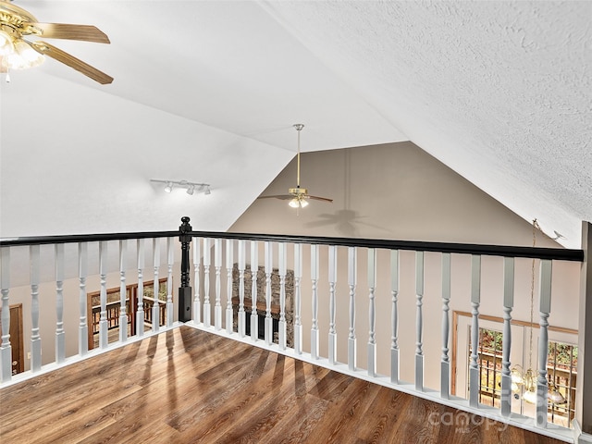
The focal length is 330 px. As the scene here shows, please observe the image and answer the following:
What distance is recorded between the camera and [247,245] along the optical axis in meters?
7.79

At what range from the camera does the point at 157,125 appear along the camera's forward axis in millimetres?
3625

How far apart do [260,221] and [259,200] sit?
1.51 ft

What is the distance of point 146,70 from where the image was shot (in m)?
2.55

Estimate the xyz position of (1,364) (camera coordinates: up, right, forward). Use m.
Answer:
(-0.89, -1.83, 2.04)

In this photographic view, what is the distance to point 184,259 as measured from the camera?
319cm

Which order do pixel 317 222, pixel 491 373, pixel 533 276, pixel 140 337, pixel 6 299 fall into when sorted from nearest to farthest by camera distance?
pixel 6 299, pixel 140 337, pixel 533 276, pixel 491 373, pixel 317 222

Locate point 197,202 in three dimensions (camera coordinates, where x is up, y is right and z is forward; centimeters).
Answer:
(33, -164, 546)

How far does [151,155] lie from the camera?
3975mm

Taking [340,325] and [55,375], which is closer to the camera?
[55,375]

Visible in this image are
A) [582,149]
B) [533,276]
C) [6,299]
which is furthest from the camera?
[533,276]

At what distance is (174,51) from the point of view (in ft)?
7.32

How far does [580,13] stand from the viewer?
1.06 feet

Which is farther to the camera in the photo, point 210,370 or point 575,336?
point 575,336

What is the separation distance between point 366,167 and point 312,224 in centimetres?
151

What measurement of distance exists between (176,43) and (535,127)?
84.8 inches

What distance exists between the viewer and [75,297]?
6289 mm

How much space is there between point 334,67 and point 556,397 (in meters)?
3.86

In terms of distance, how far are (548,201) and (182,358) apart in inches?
102

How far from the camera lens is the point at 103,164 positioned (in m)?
3.66

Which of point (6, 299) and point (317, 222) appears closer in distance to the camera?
point (6, 299)

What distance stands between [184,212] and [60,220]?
1.77 m

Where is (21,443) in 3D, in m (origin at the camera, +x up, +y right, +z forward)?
(-1.05, -1.30, 1.56)
